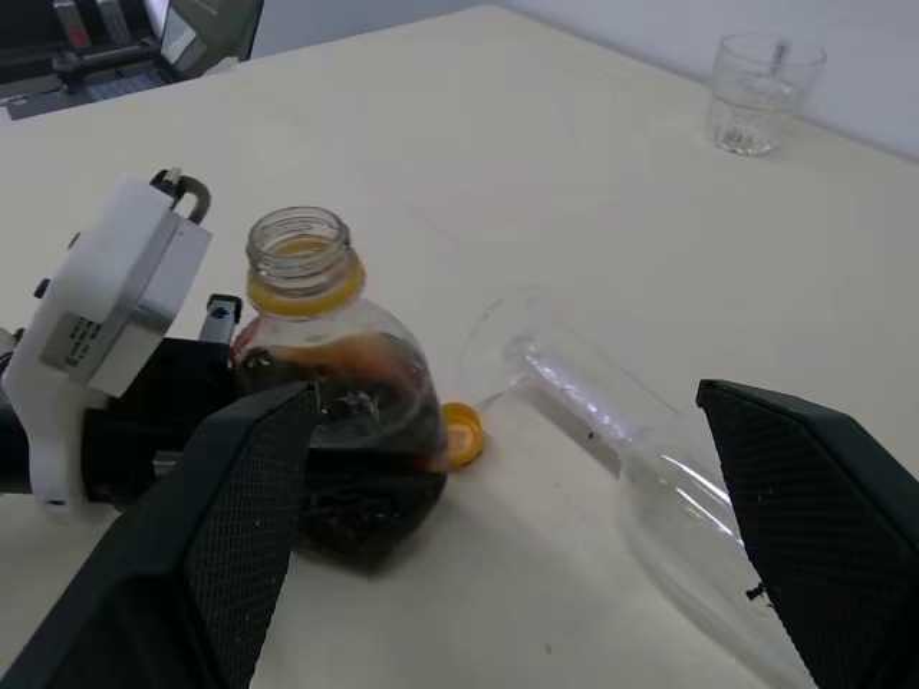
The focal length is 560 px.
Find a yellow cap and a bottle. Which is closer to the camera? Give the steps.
Yellow cap: at (464, 427), depth ~ 27.6 cm
Bottle: at (349, 516), depth ~ 20.9 cm
Depths: 20.9 < 27.6
Closer to the camera: bottle
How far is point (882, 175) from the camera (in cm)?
47.4
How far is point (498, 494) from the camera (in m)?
0.263
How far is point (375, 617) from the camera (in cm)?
22.3
